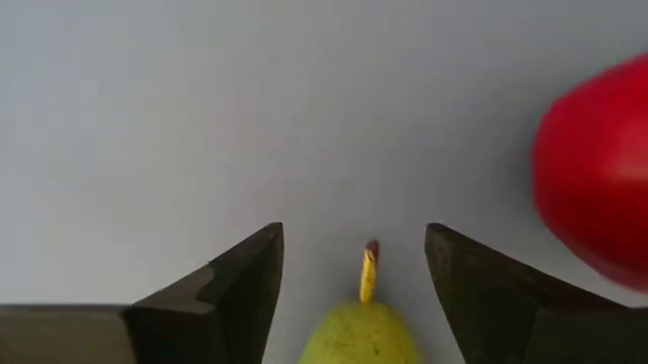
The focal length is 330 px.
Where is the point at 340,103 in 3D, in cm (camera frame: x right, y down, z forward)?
(0.5, -3.2, 12.7)

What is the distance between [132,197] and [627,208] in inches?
6.70

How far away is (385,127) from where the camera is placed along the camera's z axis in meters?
0.12

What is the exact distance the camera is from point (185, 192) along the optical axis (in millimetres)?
142

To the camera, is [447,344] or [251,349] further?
[447,344]

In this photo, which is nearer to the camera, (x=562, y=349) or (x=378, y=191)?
(x=562, y=349)

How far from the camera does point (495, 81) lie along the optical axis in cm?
11.6

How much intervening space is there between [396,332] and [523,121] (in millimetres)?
87

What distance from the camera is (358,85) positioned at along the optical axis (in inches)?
4.92

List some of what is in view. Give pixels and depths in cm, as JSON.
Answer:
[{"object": "pear", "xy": [360, 334], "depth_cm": 10.9}]

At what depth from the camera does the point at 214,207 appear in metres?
0.14

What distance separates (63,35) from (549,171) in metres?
0.20

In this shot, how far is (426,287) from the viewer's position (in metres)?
0.13

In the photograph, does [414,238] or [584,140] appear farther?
[414,238]

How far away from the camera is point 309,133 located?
5.11 inches

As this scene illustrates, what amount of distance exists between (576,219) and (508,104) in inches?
2.07

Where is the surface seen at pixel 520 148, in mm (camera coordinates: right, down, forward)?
(70, -13, 116)

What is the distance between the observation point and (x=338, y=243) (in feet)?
0.43
